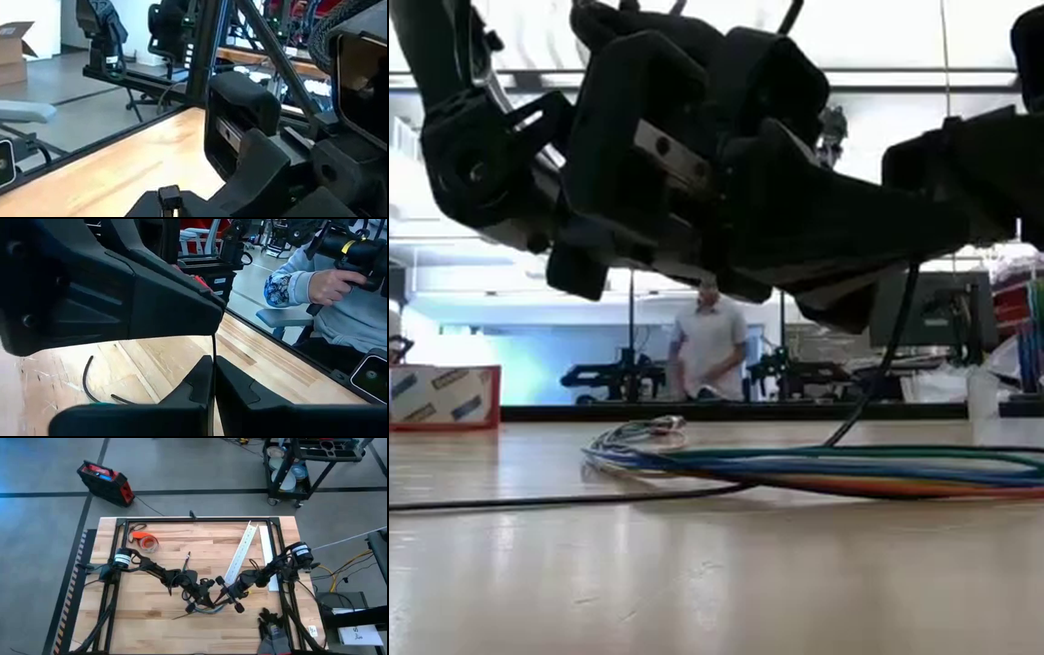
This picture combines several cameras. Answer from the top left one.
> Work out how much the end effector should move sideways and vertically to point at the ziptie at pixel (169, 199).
4 millimetres to the left; 8 millimetres up
